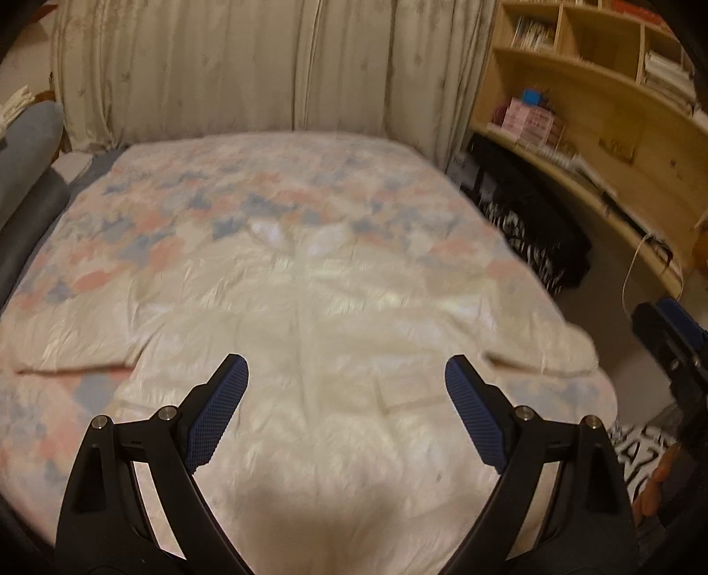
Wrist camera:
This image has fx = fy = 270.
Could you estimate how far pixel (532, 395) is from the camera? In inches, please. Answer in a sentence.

Along the camera's viewing axis, pixel (532, 395) is 16.6 in out.

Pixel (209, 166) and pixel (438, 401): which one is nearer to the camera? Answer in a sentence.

Checking pixel (209, 166) against pixel (438, 401), the one with less depth is pixel (438, 401).

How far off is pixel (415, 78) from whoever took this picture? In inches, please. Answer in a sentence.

Relative to the camera, pixel (415, 78) sits at a depth of 48.4 in.

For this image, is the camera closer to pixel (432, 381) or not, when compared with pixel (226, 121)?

yes

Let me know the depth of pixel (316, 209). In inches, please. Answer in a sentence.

From where the picture was taken, pixel (316, 209) is about 30.2 in away.

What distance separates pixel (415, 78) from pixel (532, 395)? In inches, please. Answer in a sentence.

distance from pixel (415, 78) to pixel (532, 395) is roughly 63.8 in

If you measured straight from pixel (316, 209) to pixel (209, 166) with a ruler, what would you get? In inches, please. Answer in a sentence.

The distance from pixel (316, 209) to pixel (209, 166) is 21.3 in.

